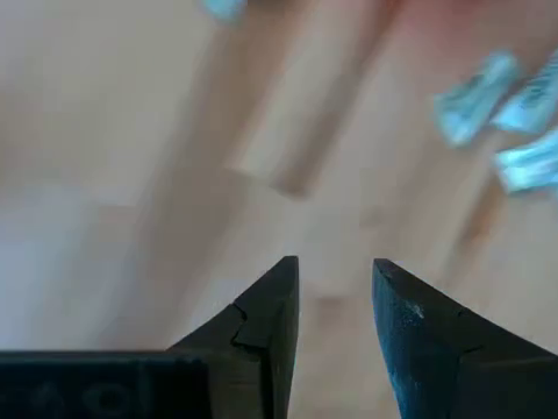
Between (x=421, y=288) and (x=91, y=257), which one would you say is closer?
(x=421, y=288)

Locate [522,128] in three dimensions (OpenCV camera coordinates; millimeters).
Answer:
(141, -47, 208)

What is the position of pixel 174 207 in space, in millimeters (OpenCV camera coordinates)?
(-56, -1, 208)

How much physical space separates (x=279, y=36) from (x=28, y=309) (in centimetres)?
19.9

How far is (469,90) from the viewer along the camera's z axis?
20.5cm

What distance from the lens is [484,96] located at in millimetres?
203

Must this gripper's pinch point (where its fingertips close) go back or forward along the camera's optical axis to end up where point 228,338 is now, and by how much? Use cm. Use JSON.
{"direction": "back", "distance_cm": 4.5}

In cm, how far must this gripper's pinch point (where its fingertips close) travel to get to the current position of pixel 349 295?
10.9

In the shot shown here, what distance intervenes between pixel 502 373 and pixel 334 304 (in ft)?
0.55

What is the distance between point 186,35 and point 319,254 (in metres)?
0.14

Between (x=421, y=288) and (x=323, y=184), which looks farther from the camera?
(x=323, y=184)

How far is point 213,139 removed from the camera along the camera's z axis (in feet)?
0.68

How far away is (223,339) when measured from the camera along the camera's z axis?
0.06 meters

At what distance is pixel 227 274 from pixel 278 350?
14.6cm

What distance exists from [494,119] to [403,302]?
17.9cm

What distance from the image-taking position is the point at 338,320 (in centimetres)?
21.2

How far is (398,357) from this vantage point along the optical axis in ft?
0.27

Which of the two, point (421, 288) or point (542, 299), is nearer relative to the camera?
point (421, 288)

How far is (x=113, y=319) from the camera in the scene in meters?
0.21

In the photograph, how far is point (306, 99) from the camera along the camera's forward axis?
0.683ft

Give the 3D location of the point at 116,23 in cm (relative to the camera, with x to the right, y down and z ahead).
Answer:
(-8.5, -9.8, 20.5)

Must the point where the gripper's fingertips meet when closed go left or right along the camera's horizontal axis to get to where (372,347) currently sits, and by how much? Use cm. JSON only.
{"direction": "right", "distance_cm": 3.6}

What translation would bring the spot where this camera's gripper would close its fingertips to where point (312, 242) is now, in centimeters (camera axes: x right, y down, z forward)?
(0.1, -0.1, 10.2)

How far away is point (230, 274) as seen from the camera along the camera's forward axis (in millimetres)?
210

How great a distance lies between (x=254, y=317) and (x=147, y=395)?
1.34 inches
